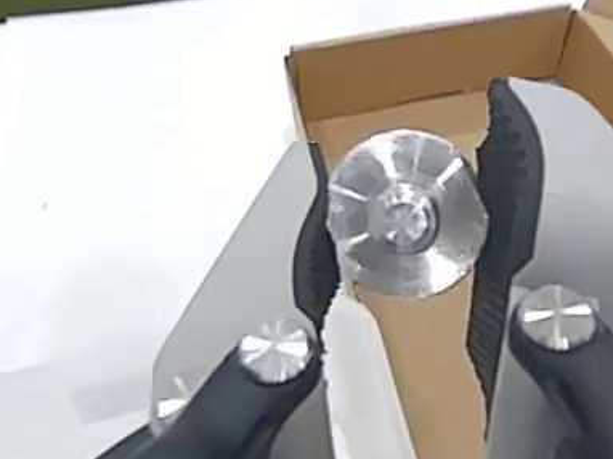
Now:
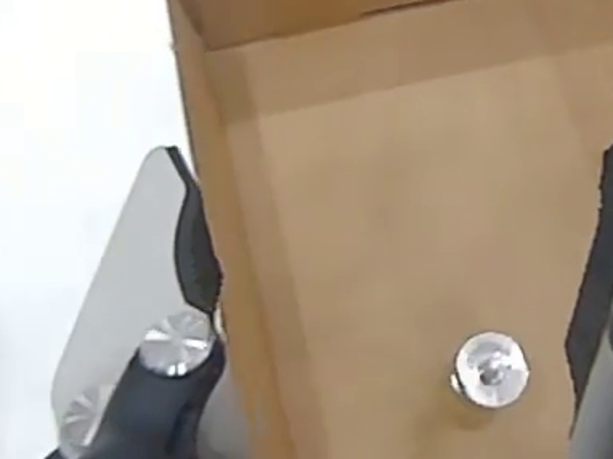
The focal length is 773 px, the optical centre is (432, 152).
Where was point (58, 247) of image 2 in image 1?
[204, 236]
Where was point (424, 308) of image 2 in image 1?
hidden
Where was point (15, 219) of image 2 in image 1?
[175, 221]
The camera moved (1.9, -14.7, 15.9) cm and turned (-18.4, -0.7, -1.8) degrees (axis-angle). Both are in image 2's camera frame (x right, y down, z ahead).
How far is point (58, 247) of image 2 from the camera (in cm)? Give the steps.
Same point in image 1: (204, 236)
Lens distortion: small
With the camera's turn undone = (204, 236) rotated by (18.4, 0.7, 1.8) degrees = (212, -22)
Parallax in y = -22 − 247 = -269 px
Pixels from centre = -22 − 152 = -174 px
Depth = (focal length × move down − pixels from centre × move ahead) ÷ parallax = (773 × (-14.7) − (-174) × 15.9) ÷ (-269) = (-11363.1 − (-2766.6)) ÷ (-269) = -8596.5 ÷ (-269) = 32.0 cm
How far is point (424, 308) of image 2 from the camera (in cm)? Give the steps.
Same point in image 1: hidden, so can't triangulate
Estimated depth ≈ 31.4 cm
